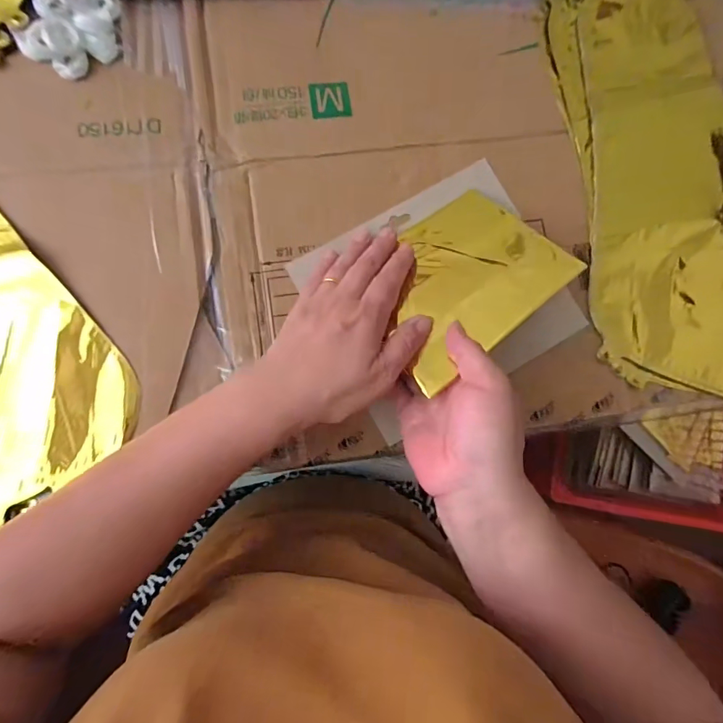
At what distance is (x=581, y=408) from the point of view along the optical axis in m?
0.342

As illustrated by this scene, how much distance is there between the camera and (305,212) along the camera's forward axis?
0.344 metres

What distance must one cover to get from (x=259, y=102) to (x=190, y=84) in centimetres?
6.1

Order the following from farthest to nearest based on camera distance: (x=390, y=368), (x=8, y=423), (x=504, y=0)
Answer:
1. (x=504, y=0)
2. (x=8, y=423)
3. (x=390, y=368)

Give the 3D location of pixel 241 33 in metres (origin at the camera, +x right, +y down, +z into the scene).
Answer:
(-0.104, -0.284, 0.365)

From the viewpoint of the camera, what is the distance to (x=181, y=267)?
0.334 metres

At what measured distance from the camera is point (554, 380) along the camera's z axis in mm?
340

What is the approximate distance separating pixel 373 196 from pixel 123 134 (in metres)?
0.210

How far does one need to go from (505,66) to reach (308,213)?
0.746ft

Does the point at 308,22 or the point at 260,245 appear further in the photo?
the point at 308,22

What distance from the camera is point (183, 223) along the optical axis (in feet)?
1.110

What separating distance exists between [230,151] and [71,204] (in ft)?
0.419

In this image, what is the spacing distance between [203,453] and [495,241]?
24.5cm

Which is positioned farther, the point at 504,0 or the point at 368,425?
the point at 504,0

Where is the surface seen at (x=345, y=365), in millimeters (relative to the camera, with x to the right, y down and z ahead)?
(-10, 3, 262)

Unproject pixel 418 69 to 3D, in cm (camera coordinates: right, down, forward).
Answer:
(5.0, -25.7, 37.1)

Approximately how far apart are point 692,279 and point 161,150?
45.4 centimetres

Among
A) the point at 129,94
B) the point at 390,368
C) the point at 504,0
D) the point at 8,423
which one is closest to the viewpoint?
the point at 390,368

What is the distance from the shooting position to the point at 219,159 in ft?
1.137

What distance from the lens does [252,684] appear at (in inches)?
7.18

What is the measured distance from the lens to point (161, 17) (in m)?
0.365

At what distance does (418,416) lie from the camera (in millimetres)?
296
